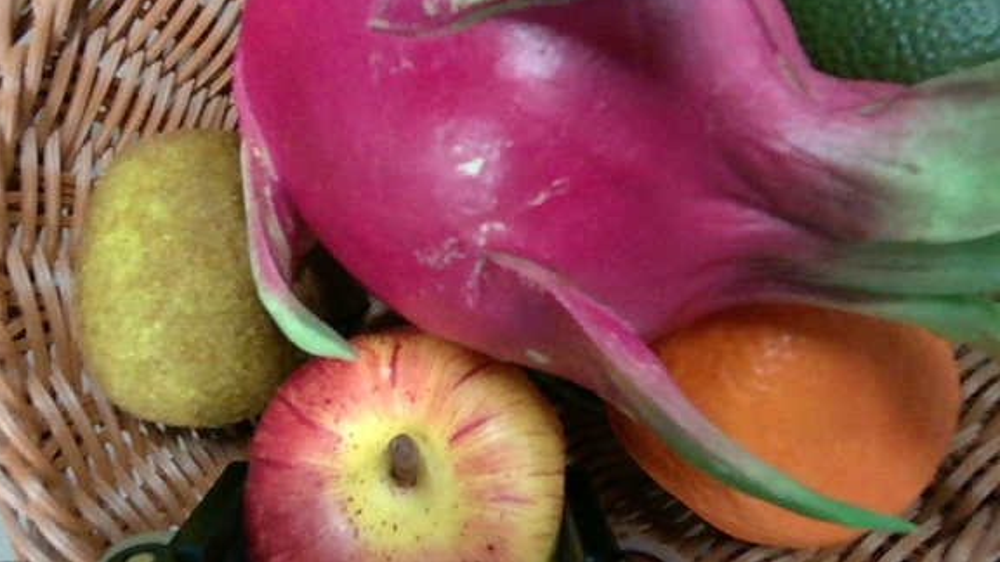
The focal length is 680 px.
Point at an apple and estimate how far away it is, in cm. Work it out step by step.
Position in the image: (403, 496)
Opposite edges: (250, 459), (553, 549)
Size in the image = √((553 − 250)² + (549 − 459)²) = 316 px
Actual size ≈ 6.2 cm
Depth = focal length × actual size ÷ size in the image = 680 × 6.2 ÷ 316 = 13.3 cm
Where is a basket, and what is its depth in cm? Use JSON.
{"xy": [103, 49], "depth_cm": 15.2}
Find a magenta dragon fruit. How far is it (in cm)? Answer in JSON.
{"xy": [566, 137], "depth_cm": 9.5}
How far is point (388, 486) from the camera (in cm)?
12.7
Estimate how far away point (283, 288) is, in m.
0.12
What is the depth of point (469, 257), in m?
0.10
